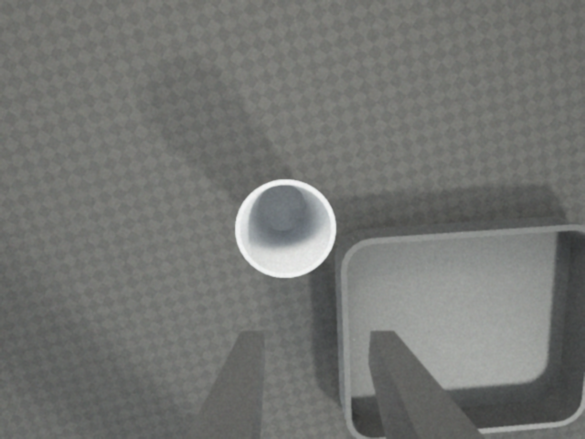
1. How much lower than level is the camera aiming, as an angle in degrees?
78°.
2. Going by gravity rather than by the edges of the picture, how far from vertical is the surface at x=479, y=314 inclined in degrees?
90°.
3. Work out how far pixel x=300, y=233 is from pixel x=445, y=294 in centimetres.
17.6 cm.
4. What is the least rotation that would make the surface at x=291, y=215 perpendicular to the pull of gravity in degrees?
0°.
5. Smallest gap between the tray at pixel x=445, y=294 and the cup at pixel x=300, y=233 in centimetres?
3.9 cm.
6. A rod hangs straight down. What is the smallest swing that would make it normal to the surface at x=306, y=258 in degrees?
83°.
